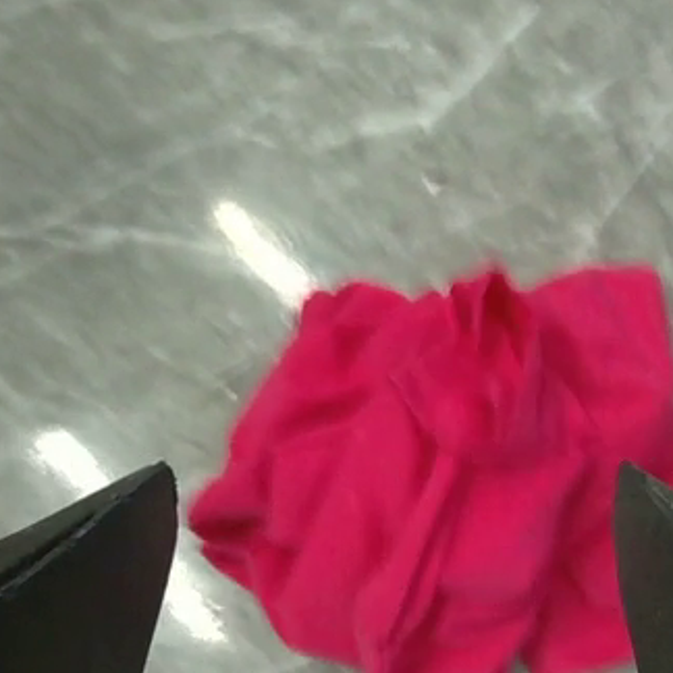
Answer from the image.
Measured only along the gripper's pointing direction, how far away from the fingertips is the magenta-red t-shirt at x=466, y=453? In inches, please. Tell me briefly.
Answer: Estimated 4.5 inches.
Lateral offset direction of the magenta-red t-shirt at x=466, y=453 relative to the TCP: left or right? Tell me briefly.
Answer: Right!
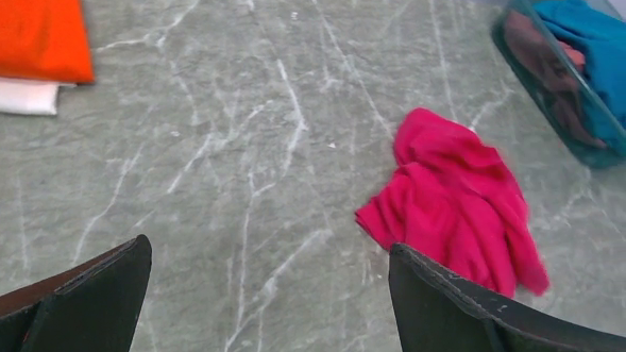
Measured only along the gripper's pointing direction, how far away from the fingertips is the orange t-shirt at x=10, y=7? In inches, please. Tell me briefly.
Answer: Estimated 10.9 inches.
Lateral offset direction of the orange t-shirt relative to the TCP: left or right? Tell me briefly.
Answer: Left!
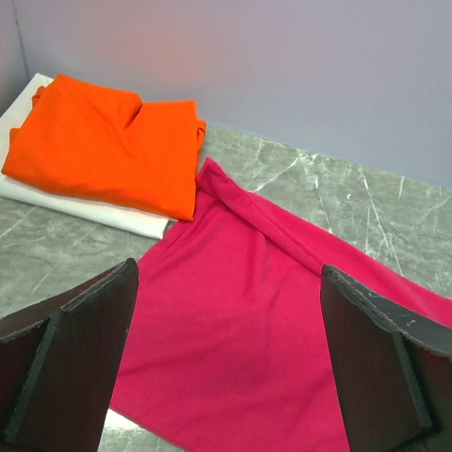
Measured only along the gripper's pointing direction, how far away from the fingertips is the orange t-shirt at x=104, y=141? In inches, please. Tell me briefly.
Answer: Estimated 12.5 inches.
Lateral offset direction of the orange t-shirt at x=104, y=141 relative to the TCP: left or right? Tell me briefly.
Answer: Left!
